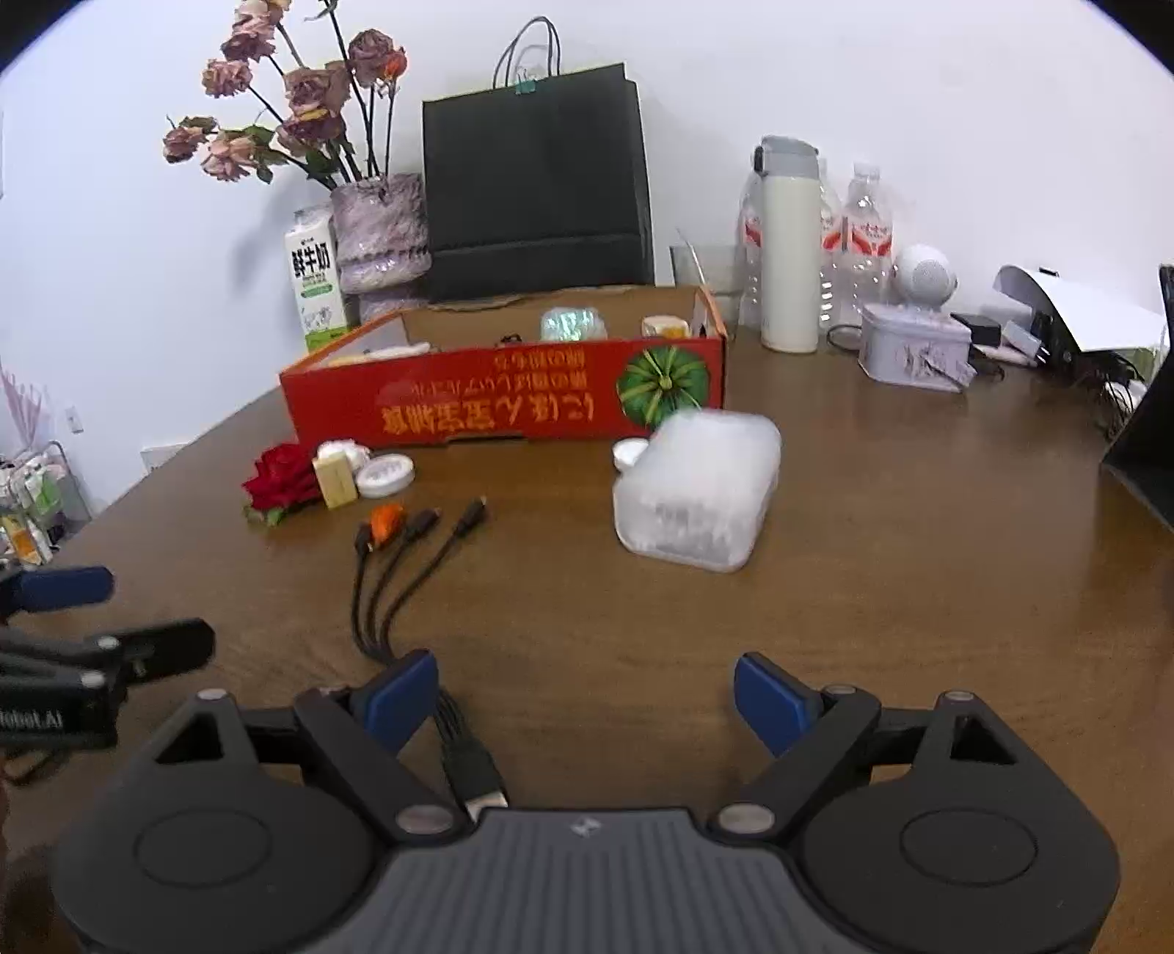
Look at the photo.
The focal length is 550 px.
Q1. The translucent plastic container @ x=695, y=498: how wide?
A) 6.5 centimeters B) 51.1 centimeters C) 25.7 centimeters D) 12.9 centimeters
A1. A

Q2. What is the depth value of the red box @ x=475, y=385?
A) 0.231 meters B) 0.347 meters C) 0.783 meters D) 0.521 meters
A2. B

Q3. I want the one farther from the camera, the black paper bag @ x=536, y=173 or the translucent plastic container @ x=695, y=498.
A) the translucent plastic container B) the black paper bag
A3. B

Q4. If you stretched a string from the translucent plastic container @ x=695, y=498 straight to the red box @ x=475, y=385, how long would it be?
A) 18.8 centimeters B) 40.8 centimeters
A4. A

